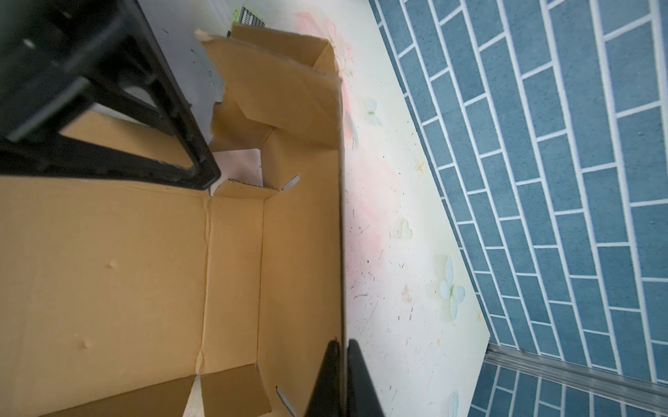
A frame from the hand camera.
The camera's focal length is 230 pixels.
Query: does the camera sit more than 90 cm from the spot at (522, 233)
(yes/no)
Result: no
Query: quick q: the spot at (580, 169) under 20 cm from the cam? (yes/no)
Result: no
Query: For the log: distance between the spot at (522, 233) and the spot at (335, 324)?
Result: 50.2 cm
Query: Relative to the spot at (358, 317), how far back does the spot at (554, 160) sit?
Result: 5.3 cm
